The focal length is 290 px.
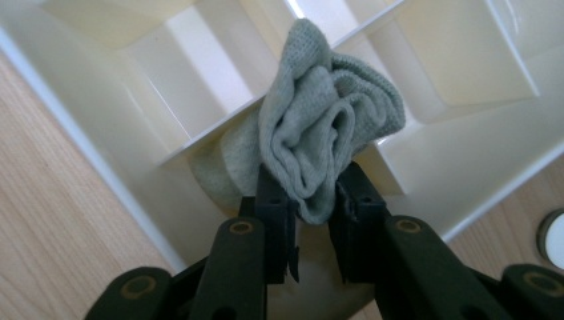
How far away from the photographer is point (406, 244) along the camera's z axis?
0.206 feet

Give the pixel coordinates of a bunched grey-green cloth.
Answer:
(322, 126)

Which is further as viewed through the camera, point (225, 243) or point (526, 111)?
point (526, 111)

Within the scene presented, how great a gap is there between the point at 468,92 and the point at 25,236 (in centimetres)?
21.7

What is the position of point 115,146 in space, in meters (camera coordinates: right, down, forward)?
(-0.043, -0.004, 0.074)

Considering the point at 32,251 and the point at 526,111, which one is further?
the point at 32,251

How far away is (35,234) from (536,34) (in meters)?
0.266

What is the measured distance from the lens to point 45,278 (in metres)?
0.136

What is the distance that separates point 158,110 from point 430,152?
0.131 m

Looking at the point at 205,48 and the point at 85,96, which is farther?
the point at 205,48

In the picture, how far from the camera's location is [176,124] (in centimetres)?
13.6

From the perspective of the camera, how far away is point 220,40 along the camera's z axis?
0.447 feet

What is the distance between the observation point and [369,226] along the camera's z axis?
2.93 inches

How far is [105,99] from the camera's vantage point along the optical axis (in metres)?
0.090

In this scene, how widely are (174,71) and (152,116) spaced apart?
2.4 centimetres

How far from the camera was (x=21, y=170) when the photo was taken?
0.430 ft

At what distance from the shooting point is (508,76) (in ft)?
0.368

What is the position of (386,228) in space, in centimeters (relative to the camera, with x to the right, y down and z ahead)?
(2.5, 1.6, 6.9)
